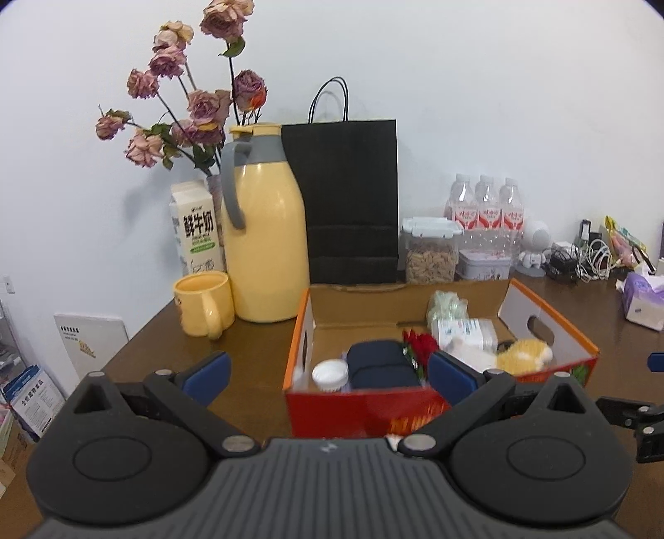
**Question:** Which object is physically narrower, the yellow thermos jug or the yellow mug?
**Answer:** The yellow mug.

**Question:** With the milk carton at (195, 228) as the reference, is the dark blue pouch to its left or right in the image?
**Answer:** Right.

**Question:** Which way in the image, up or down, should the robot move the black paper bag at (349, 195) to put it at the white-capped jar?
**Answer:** Down.

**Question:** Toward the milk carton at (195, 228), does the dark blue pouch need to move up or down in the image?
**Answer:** Up.

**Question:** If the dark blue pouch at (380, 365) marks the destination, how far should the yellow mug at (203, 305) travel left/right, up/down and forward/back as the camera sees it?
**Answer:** Right: 23.5 cm; down: 5.5 cm; back: 9.4 cm.

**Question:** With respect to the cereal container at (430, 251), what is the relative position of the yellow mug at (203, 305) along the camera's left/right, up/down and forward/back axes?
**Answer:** Left: 37.2 cm; down: 9.0 cm; back: 15.7 cm.

